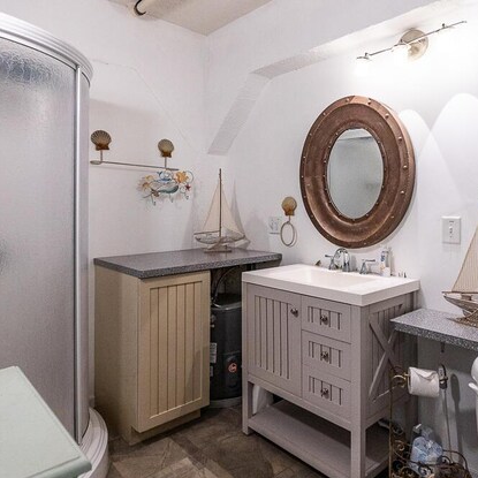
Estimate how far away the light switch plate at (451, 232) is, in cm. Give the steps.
Edges: (451, 216), (451, 244)
Physical span ≈ 13.1 cm
Span in pixels = 244 - 216 = 28 px
Focal length ≈ 390 px
Depth = focal length × physical span / span in pixels = 390 × 13.1 / 28 = 182.5 cm
